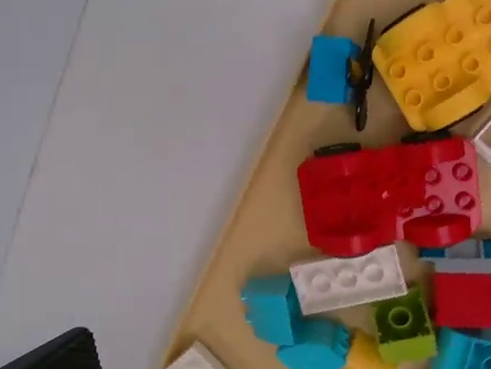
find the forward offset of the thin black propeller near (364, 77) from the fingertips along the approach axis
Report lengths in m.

Close to 0.162 m.

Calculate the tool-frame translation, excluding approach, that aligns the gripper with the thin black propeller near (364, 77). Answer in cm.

Move the gripper 3.4 cm to the right and 2.9 cm up.

